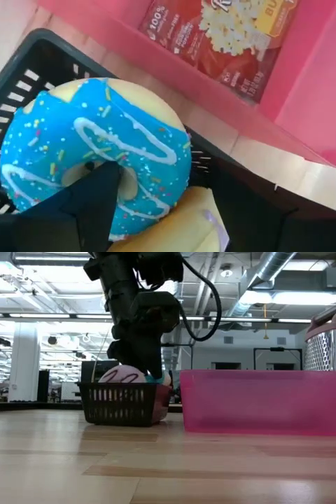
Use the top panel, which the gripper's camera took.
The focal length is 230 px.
Q1. what depth is the blue-iced doughnut near column 96, row 158 at
No need to be exact.
A1. approximately 9 cm

Q2. If I wanted my jaws lined up with the blue-iced doughnut near column 96, row 158, how far would I slide sideways? No need to be exact.
A2. left 3 cm

